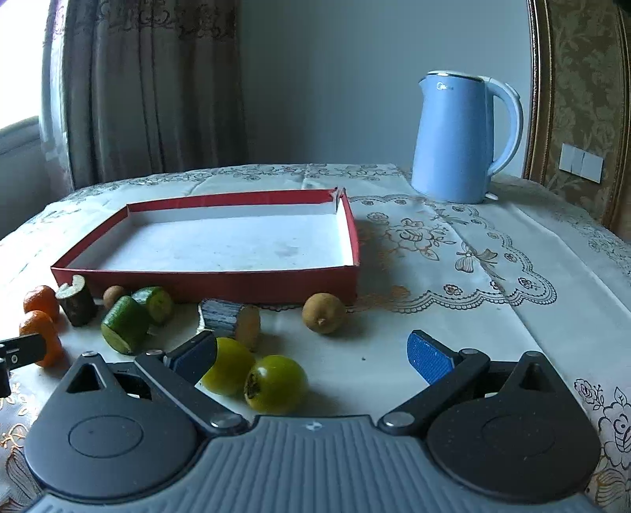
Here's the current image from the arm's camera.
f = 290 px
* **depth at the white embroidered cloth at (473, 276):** 26.5cm.
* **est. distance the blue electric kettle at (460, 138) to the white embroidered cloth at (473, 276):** 27.5cm.
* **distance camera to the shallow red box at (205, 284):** 21.6cm.
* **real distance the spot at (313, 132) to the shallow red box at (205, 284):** 110.3cm.
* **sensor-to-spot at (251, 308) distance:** 19.4cm.
